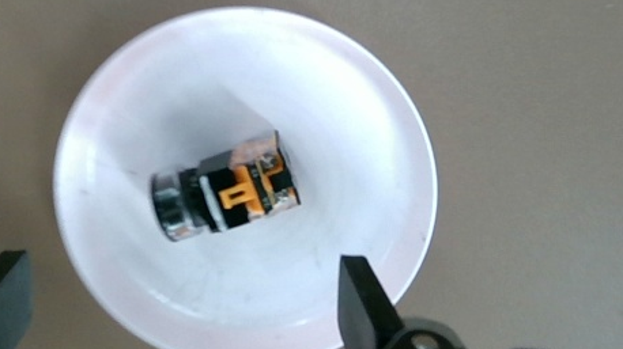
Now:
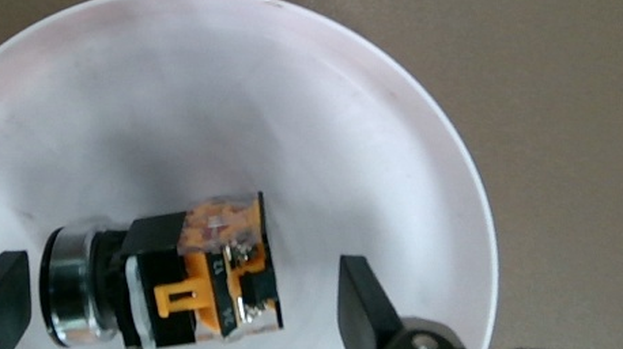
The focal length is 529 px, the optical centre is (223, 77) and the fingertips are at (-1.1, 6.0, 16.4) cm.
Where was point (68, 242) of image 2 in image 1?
[162, 180]
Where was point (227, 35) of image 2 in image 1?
[237, 35]
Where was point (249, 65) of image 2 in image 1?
[255, 52]
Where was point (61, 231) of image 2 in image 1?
[157, 175]
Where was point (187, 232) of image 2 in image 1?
[233, 158]
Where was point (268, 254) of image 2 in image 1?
[284, 162]
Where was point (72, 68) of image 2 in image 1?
[145, 74]
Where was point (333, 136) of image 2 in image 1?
[316, 87]
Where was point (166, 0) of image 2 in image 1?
[195, 21]
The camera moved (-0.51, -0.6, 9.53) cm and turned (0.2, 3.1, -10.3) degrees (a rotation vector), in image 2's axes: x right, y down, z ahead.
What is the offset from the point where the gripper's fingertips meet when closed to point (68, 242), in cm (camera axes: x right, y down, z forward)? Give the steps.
Match in image 1: (162, 180)
Lens distortion: small
Without the rotation = (162, 180) rotated by (-0.2, -3.1, 10.3) degrees = (115, 168)
Disparity in y = 168 − 242 = -74 px
Pixels from centre = 168 − 77 = 91 px
Depth = (focal length × move down − pixels from centre × move ahead) ÷ disparity = (529 × (-0.6) − 91 × 9.53) ÷ (-74) = (-317.4 − 867.23) ÷ (-74) = -1184.63 ÷ (-74) = 16.0 cm
Right of the camera = (x − centre x) × depth ÷ focal length = (68 − 223) × 16.0 ÷ 529 = -4.7 cm
Down from the camera = (y − centre y) × depth ÷ focal length = (242 − 77) × 16.0 ÷ 529 = 5.0 cm
Offset = (right, down, depth) − fingertips = (-4.7, 5.0, 16.0) − (-1.1, 6.0, 16.4) = (-3.6, -1.0, -0.4) cm
Is that point where the fingertips would close? maybe
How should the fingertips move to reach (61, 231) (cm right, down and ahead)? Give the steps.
Match in image 1: (157, 175)
Lens distortion: small
Without the rotation = (157, 175) rotated by (-0.2, -3.1, 10.3) degrees = (111, 162)
Disparity in y = 162 − 231 = -69 px
Pixels from centre = 162 − 77 = 85 px
Depth = (focal length × move down − pixels from centre × move ahead) ÷ disparity = (529 × (-0.6) − 85 × 9.53) ÷ (-69) = (-317.4 − 810.05) ÷ (-69) = -1127.45 ÷ (-69) = 16.3 cm
Right of the camera = (x − centre x) × depth ÷ focal length = (61 − 223) × 16.3 ÷ 529 = -5.0 cm
Down from the camera = (y − centre y) × depth ÷ focal length = (231 − 77) × 16.3 ÷ 529 = 4.7 cm
Offset = (right, down, depth) − fingertips = (-5.0, 4.7, 16.3) − (-1.1, 6.0, 16.4) = (-3.9, -1.3, -0.1) cm
Is that point where the fingertips would close? maybe
